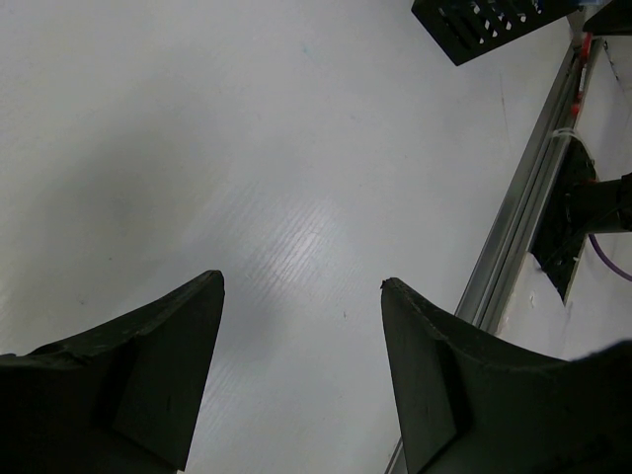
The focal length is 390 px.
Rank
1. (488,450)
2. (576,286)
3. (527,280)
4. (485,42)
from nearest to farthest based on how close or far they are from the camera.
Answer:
(488,450)
(485,42)
(527,280)
(576,286)

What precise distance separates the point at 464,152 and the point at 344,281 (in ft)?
0.644

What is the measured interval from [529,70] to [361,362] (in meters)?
0.413

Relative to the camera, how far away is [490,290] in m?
0.401

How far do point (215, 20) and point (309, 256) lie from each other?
162 millimetres

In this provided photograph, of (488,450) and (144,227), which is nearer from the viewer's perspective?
(488,450)

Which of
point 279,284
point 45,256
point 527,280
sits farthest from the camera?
point 527,280

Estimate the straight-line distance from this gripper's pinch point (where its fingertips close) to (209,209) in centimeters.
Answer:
10.5

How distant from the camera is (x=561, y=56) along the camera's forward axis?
52.1 cm

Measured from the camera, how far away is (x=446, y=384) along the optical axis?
7.5 cm

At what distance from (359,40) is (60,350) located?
307mm

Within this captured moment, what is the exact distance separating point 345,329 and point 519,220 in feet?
0.925

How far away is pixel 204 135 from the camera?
23.1cm

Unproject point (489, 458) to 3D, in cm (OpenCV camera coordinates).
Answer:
(2.9, 3.6, 6.3)

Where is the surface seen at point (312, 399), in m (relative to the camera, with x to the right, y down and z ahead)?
(-0.002, 0.109, 0.266)

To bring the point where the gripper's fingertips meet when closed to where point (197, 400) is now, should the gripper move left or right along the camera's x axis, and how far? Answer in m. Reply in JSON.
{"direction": "left", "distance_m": 0.031}

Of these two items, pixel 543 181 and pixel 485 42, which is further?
pixel 543 181

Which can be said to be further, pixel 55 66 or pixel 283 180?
pixel 283 180

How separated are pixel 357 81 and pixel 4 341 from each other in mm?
276

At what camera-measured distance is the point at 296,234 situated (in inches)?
10.45

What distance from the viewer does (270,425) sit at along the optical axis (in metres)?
0.247

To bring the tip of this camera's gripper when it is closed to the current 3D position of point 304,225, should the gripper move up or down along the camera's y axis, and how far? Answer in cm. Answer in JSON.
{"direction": "up", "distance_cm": 2.7}

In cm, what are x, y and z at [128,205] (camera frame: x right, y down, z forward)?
(-10.0, -1.8, 20.5)

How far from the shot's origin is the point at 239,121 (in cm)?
24.5

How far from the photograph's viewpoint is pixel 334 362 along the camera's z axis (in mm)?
279

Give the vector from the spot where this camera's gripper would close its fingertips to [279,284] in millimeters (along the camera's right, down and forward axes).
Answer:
(-18, 13, 107)

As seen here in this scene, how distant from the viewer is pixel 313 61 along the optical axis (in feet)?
0.919
